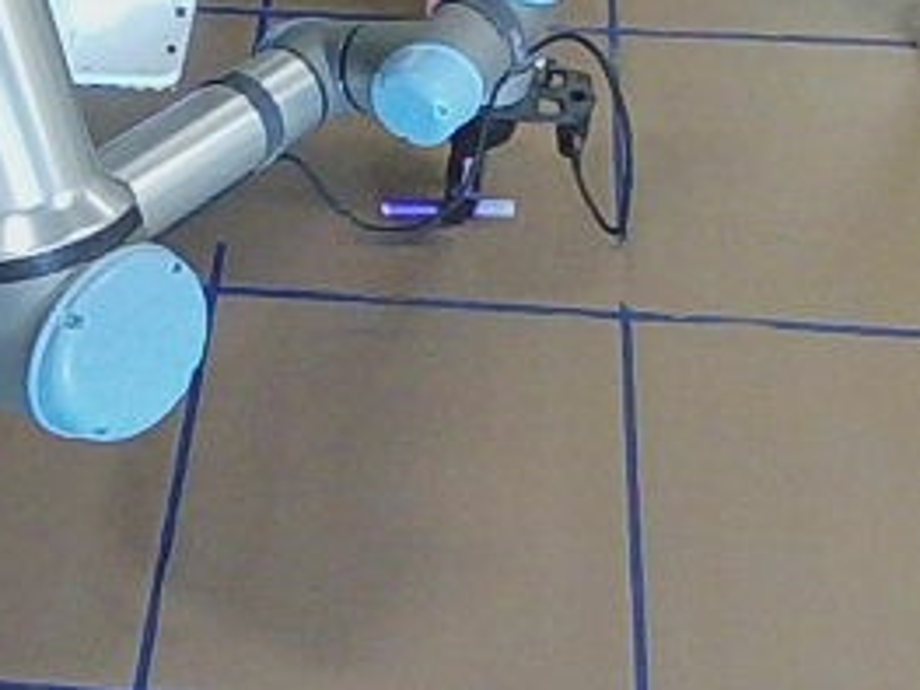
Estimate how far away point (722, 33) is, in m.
1.47
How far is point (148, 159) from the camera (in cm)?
93.1
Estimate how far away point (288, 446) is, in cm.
115.3
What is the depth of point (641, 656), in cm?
104.6
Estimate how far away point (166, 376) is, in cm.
75.6
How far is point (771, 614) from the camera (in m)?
1.06
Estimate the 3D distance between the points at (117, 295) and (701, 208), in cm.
77.2
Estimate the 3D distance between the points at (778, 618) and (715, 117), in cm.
57.6
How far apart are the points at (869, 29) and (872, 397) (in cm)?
49.9
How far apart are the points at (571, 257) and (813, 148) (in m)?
0.31
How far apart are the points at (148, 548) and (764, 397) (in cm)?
57.1
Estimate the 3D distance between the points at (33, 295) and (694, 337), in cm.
71.1
